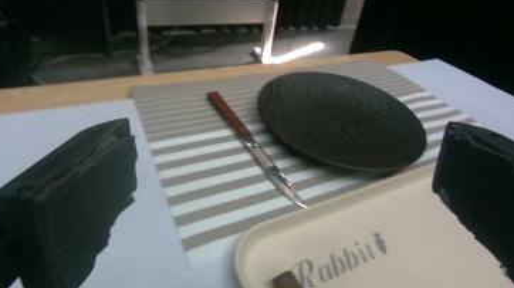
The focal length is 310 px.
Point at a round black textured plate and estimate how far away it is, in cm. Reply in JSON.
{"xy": [341, 119], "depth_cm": 39.9}
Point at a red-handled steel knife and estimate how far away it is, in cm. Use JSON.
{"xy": [256, 148], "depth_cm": 33.8}
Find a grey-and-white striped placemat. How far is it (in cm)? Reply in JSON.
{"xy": [203, 178], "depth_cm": 29.9}
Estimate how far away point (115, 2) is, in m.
1.910
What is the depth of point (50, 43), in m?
1.739
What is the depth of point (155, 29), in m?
2.102
